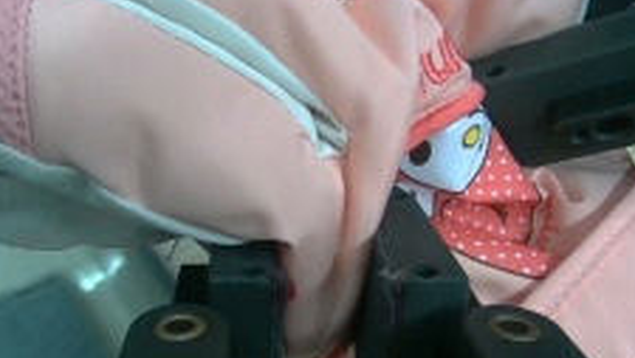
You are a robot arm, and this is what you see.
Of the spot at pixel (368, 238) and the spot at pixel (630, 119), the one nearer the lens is the spot at pixel (368, 238).
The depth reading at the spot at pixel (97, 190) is 7.0 cm.
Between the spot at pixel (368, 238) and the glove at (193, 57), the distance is 3.4 cm.
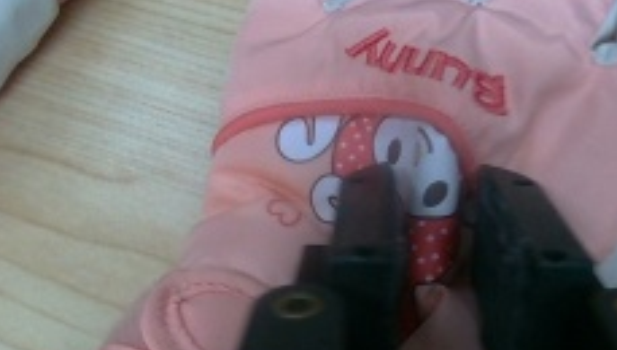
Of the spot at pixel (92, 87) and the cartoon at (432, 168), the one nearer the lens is the cartoon at (432, 168).
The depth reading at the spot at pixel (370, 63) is 11.1 cm.
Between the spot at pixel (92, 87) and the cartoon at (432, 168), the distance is 9.8 cm.
